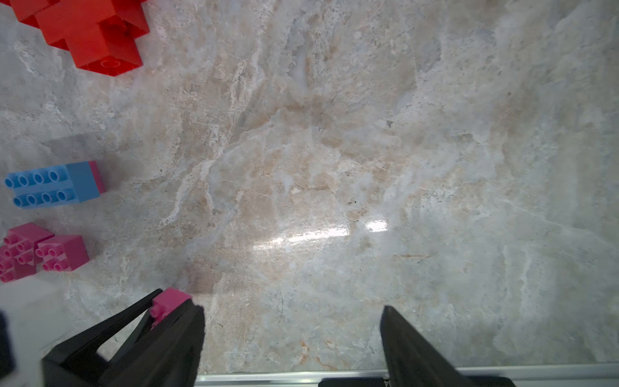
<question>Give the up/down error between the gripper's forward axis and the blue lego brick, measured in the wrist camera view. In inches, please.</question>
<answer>up 0.5 in</answer>
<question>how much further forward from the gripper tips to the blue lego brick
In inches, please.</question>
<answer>about 4.1 in</answer>
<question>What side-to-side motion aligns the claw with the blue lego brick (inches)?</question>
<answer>left 8.0 in</answer>
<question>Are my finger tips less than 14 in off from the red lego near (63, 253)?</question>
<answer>yes</answer>
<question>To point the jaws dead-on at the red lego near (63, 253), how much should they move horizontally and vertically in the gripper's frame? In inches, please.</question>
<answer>left 9.9 in and down 2.7 in</answer>
